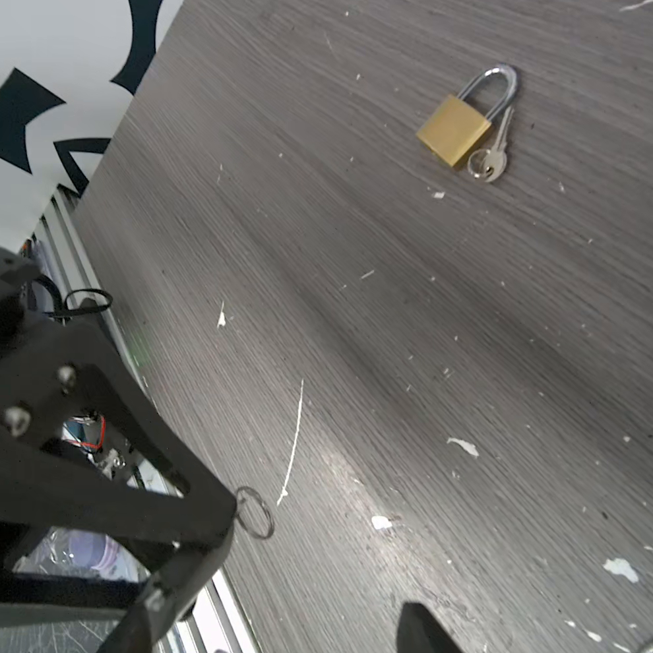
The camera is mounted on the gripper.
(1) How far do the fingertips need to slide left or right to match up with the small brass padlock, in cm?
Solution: Laterally, the small brass padlock lies away from the gripper tips by 10.3cm right.
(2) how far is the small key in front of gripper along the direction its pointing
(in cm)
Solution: The axial distance from the jaws to the small key is 20.0cm.
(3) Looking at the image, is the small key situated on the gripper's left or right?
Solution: Horizontally, the small key is offset from the gripper to the right.
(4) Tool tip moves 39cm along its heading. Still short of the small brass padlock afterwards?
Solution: no
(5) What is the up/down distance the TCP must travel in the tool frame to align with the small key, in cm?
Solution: For the arm to point straight at the small key, its up/down shift in the gripper's own frame is 7.6cm up.
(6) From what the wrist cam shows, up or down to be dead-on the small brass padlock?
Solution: For the fingers to point right at the small brass padlock, the wrist-cam view says move up.
